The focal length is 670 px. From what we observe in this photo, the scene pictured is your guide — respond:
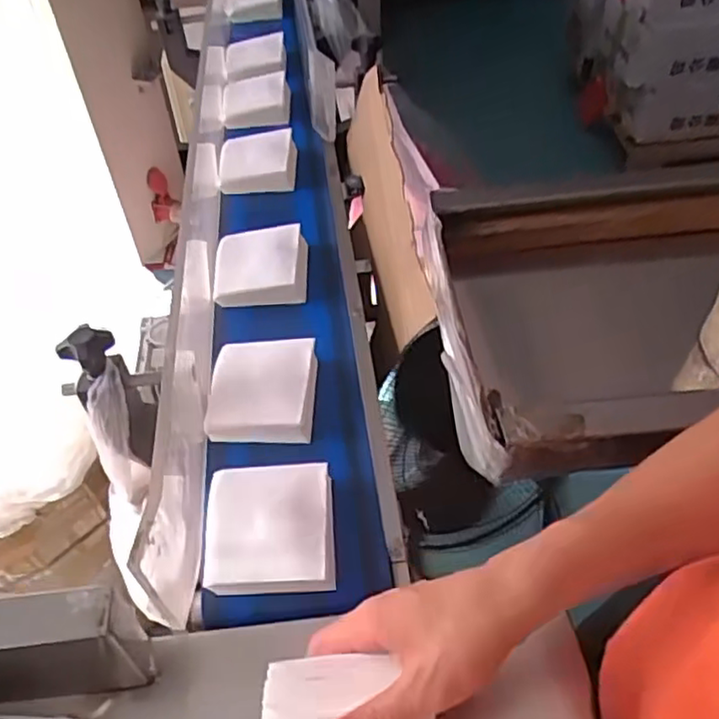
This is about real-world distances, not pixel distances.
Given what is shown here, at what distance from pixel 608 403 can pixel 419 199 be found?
1.10 metres

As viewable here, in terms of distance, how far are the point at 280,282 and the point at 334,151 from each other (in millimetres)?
334

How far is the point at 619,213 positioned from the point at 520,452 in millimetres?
328

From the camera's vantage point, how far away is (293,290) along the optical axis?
70.9cm

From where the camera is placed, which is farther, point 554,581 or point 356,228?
point 356,228

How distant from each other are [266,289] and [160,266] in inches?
63.72

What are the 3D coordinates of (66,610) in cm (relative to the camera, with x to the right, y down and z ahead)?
(-17.8, 15.2, 39.2)

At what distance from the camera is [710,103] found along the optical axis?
7.920 ft

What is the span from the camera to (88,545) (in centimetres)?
95.5

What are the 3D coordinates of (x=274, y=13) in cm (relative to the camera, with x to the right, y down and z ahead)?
(-17.6, -70.7, 134.6)

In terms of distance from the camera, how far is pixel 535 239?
0.70m

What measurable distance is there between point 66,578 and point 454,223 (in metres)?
0.75

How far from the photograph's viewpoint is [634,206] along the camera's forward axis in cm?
69.1

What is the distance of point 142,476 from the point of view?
65.6cm

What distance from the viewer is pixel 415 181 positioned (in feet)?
4.83

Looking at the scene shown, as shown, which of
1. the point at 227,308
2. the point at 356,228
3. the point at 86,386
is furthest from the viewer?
the point at 356,228

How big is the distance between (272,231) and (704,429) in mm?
488

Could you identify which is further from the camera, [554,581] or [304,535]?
[304,535]

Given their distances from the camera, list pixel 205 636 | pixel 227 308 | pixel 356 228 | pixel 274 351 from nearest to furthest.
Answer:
pixel 205 636 < pixel 274 351 < pixel 227 308 < pixel 356 228

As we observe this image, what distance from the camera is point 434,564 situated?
1324 mm

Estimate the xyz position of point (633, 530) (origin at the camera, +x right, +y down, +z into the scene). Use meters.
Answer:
(0.147, 0.093, 0.377)

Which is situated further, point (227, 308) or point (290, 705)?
point (227, 308)

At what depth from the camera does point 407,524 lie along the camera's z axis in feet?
4.37
